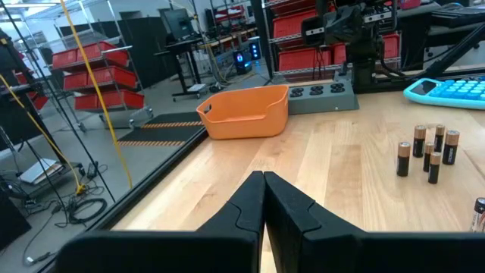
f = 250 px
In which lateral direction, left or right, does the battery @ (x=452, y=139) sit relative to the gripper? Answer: Right, as far as I can tell.
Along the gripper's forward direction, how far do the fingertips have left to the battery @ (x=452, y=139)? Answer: About 21.0 centimetres, forward only.
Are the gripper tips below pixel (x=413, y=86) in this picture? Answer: Yes.
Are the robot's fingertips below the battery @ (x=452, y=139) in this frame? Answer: Yes.
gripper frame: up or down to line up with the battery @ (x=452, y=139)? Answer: Shift down.
